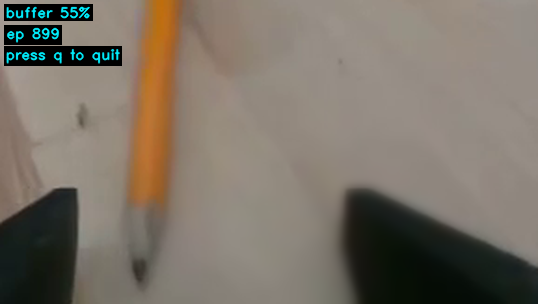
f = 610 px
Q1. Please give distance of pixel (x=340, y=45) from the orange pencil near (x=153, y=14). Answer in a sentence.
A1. That's roughly 4 centimetres.

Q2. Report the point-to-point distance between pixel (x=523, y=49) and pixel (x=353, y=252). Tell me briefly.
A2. Approximately 7 centimetres.

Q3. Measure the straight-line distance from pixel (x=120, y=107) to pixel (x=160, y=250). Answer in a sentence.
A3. It comes to 4 centimetres.

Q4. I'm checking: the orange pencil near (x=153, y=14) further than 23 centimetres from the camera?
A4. No

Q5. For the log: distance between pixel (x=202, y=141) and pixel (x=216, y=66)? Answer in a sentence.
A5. I'd say 2 centimetres.

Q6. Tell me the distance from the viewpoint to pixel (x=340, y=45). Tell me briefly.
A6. About 14 centimetres.

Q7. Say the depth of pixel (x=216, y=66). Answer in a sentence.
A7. Its depth is about 14 centimetres.

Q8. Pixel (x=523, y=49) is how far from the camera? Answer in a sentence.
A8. The camera is 14 centimetres from pixel (x=523, y=49).

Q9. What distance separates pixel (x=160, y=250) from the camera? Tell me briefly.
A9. Around 11 centimetres.

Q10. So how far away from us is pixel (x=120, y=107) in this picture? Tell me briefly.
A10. Around 13 centimetres.

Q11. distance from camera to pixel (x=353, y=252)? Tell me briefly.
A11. About 11 centimetres.

